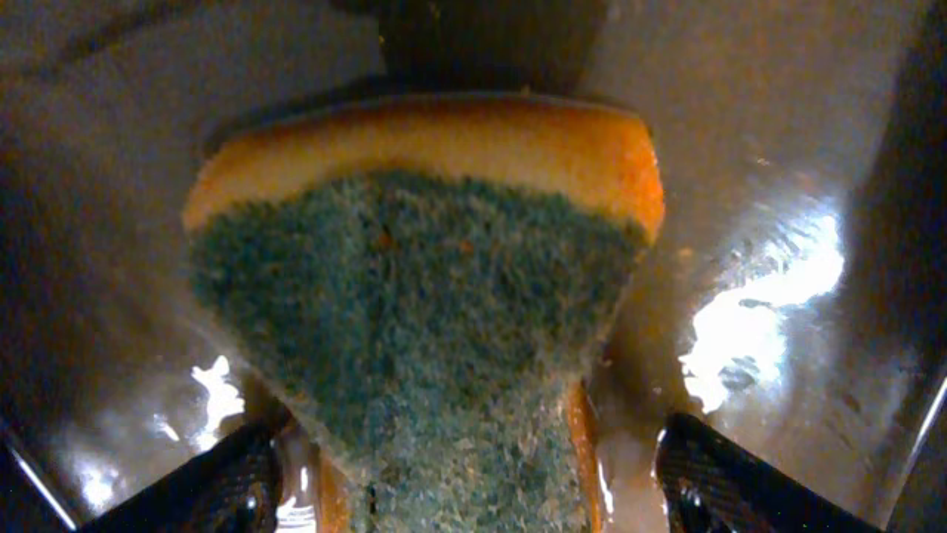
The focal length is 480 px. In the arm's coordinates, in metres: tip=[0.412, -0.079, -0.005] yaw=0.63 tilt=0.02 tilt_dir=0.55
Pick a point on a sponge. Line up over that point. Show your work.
Sponge: at (422, 231)
Where the gripper would land: (469, 437)
Offset right in the image ≈ -0.007 m
Offset up in the image ≈ 0.048 m
Image right, in the arm's axes = (cos(yaw), sin(yaw)) = (cos(0.63), sin(0.63)) = (0.808, 0.589)
Image up, in the arm's axes = (-sin(yaw), cos(yaw)) = (-0.589, 0.808)
Move = offset right × image right + offset up × image up = -0.007 × (0.808, 0.589) + 0.048 × (-0.589, 0.808) = (-0.034, 0.035) m
New position = tip + move = (0.412, -0.079) + (-0.034, 0.035) = (0.378, -0.044) m
Distance to move = √((-0.034)² + 0.035²) = 0.049 m
Lined up to begin with (within 0.02 m)? 0.049 ≥ 0.02, so no
